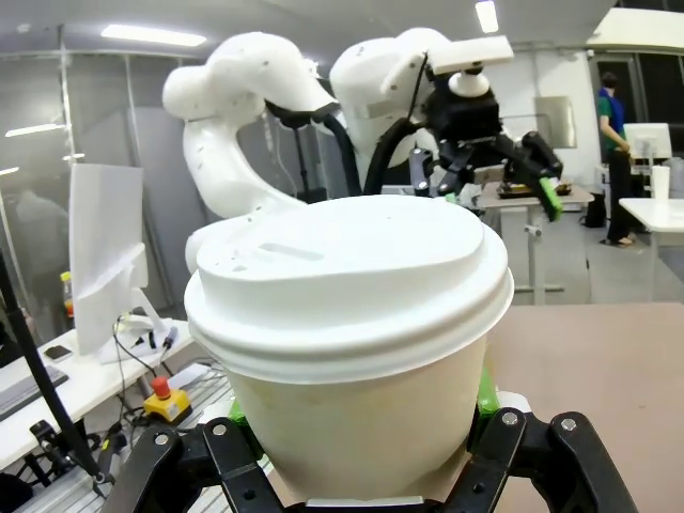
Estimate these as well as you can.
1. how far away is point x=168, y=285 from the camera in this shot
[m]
3.465 metres or so.
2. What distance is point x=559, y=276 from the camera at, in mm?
Its depth is about 3035 millimetres.
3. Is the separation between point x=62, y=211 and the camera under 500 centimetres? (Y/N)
Y
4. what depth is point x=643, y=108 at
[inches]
About 167.4 inches from the camera.
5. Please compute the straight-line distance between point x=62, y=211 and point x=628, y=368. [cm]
Approximately 302.7 centimetres.
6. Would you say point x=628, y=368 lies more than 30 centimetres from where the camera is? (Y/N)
Y
